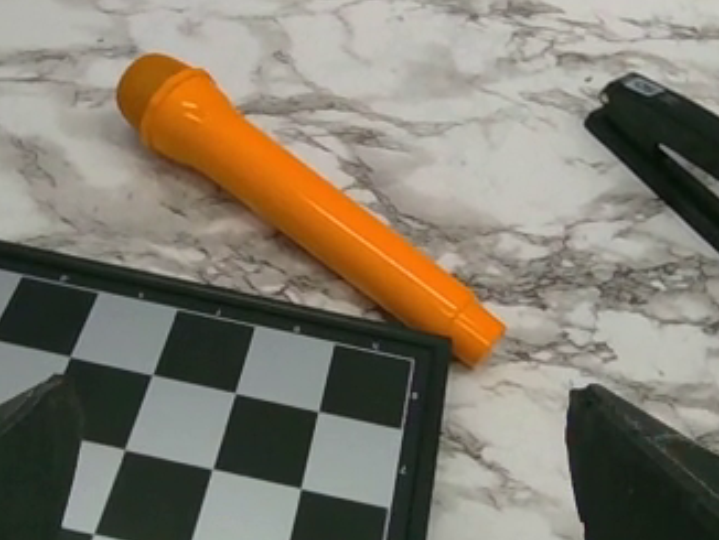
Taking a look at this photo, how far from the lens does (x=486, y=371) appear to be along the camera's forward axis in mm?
409

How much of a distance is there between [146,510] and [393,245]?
0.539ft

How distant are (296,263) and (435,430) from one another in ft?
0.392

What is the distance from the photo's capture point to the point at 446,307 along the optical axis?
39.4 cm

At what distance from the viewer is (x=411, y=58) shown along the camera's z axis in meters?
0.544

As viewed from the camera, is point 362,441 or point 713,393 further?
point 713,393

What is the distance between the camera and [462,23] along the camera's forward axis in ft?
1.882

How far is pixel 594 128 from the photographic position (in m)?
0.520

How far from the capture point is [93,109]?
484 mm

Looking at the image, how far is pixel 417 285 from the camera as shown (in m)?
0.399

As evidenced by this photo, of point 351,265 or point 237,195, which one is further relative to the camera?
point 237,195

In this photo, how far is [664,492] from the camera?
4.02 inches

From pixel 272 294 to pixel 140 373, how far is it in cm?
8.4

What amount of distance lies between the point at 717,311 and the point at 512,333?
115mm

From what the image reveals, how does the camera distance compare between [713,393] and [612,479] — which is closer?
[612,479]

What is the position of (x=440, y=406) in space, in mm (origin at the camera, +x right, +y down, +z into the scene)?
(34, 59, 370)

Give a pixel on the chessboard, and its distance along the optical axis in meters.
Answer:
(175, 486), 0.332 meters

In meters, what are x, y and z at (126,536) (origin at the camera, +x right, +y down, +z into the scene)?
(-0.087, 0.099, 0.318)
